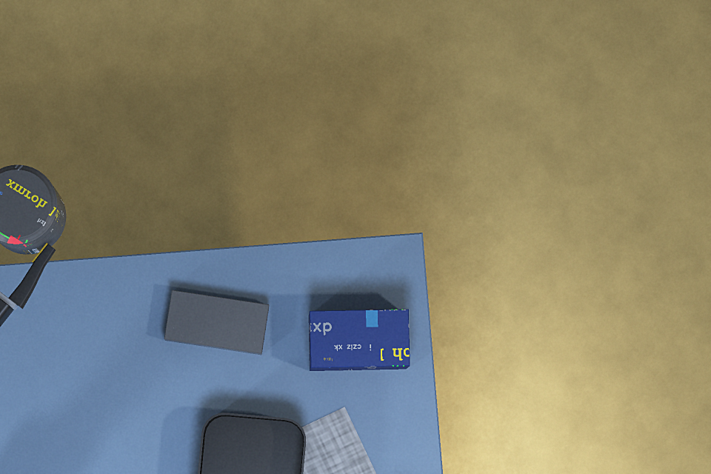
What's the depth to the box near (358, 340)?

From the viewpoint of this photo, the box near (358, 340) is 2.5m away.

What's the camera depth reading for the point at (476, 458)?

The range from the camera to the point at (476, 458) is 3.3m.

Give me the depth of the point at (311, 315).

The point at (311, 315) is at a depth of 2.5m.

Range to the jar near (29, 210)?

The distance from the camera to the jar near (29, 210) is 2.2m.

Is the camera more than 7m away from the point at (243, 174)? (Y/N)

N.

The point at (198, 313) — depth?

The camera is separated from the point at (198, 313) by 2.5m.

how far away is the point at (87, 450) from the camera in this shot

Seen from the camera, the point at (87, 450) lies at a depth of 2.5m.

